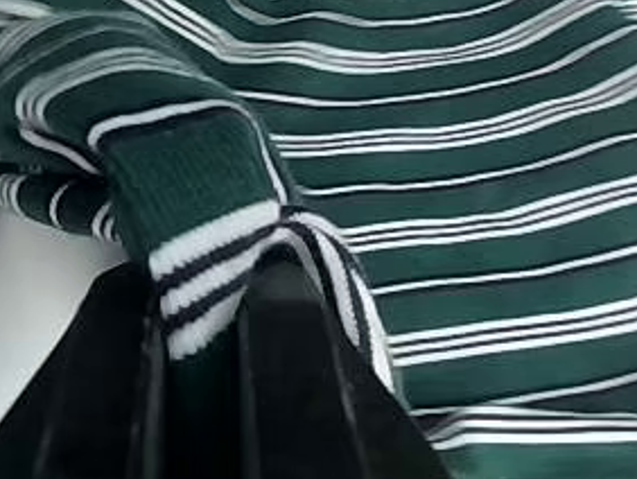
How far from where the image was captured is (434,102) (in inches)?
10.95

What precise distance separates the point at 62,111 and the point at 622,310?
20.2 cm

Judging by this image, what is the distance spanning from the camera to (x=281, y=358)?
0.065 meters

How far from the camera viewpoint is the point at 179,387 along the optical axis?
69 mm

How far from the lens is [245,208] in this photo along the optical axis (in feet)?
0.246

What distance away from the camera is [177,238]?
0.072 m

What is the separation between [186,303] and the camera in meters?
0.070

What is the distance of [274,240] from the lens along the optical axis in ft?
0.249

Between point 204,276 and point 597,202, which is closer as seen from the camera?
point 204,276

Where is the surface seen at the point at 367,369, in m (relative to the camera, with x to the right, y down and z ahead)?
(0.004, 0.012, 0.067)

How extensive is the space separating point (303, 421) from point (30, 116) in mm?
56

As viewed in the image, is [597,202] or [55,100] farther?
[597,202]

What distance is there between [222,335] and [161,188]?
18 millimetres

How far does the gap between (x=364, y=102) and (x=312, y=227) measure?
19.8 cm

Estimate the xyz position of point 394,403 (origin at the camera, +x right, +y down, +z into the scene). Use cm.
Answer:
(0.7, 1.5, 6.5)

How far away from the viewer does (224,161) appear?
0.251ft

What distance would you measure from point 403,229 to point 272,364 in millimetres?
178

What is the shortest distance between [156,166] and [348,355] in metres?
0.030

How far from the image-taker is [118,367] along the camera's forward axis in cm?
6.2

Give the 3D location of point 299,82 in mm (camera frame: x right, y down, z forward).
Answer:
(-8, -60, 267)
